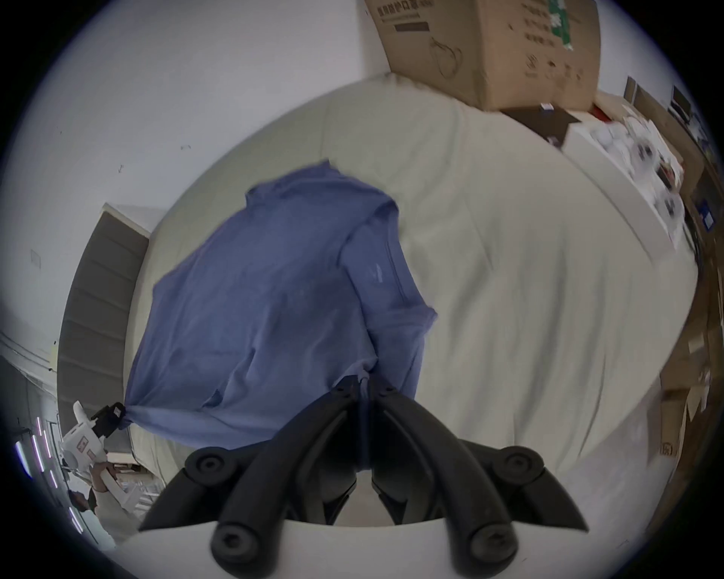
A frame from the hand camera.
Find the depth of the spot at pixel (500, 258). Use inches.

8.3 in

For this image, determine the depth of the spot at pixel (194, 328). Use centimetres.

33.0 cm

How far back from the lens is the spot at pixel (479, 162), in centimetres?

26.7 cm

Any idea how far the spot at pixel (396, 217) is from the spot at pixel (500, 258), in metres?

0.139 m

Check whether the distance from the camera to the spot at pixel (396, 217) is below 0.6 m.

yep

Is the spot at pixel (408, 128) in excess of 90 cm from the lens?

nope

